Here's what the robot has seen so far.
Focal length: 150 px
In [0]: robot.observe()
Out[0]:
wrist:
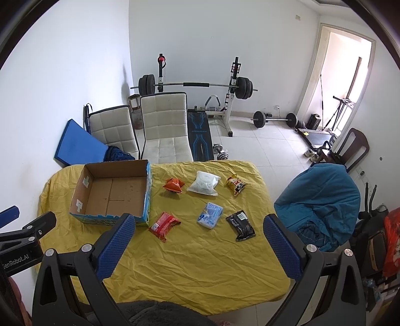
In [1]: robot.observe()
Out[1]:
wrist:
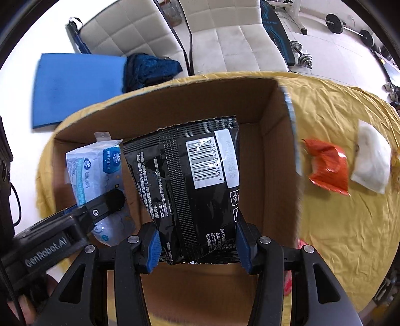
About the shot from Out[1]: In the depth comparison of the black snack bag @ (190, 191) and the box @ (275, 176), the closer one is the black snack bag.
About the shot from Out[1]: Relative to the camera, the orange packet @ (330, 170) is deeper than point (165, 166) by 0.042 m.
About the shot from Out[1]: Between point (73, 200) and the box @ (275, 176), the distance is 0.312 m.
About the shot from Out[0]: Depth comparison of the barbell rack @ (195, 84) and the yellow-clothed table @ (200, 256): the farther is the barbell rack.
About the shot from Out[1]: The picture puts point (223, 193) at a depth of 0.091 m.
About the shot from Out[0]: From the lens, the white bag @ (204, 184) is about 0.620 m away.
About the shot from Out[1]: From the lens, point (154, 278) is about 0.213 m away.
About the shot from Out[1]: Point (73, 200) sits 0.206 m from the camera.
